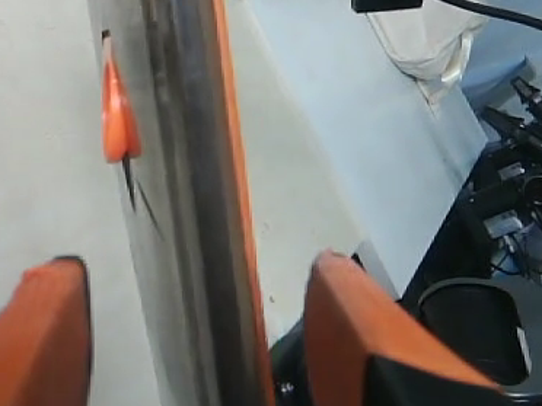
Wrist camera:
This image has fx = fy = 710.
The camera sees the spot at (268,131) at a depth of 79.3 centimeters.
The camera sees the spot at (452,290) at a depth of 54.9 centimeters.
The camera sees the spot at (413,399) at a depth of 8.0 centimeters.
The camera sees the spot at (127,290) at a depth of 46.3 centimeters.
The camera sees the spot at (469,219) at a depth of 150.2 centimeters.
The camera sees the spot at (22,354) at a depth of 8.5 centimeters.
